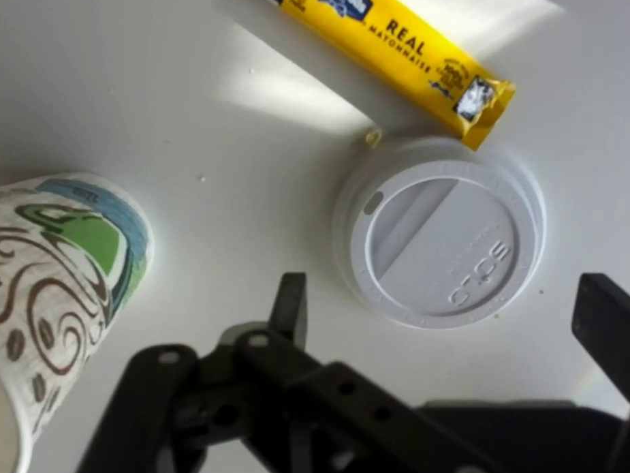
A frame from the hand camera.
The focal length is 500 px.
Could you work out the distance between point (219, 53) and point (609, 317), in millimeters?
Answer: 166 mm
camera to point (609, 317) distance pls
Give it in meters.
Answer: 0.134 m
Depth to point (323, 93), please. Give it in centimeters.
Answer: 20.1 cm
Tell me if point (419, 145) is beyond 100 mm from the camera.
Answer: yes
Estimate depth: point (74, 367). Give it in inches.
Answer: 6.1 in
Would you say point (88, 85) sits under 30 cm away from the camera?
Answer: yes
